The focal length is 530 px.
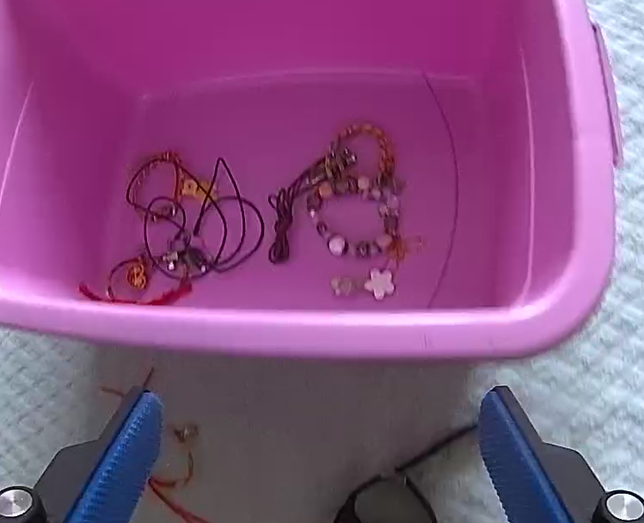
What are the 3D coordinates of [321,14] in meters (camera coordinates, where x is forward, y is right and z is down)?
(0.343, 0.000, -0.173)

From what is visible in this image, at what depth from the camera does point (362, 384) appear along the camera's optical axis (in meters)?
0.350

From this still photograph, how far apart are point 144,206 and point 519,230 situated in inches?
11.62

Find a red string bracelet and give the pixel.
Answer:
(191, 519)

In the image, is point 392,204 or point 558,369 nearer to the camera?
point 558,369

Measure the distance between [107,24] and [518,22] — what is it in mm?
291

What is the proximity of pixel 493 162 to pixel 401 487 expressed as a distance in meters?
0.230

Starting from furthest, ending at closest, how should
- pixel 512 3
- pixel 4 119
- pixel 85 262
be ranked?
pixel 85 262
pixel 4 119
pixel 512 3

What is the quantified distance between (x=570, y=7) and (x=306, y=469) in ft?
1.036

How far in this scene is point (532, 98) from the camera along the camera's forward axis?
0.776 ft

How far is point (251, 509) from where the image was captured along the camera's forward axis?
1.128ft

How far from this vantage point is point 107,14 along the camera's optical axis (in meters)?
0.340

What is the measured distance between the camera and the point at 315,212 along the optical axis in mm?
382

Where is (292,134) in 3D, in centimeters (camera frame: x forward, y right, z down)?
(40.2, -2.2, -9.8)

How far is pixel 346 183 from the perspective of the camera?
0.376 m

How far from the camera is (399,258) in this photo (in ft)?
1.194

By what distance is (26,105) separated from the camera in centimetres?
32.5

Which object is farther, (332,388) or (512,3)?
(332,388)

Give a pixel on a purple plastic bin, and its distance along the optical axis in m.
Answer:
[577,15], 0.185 m
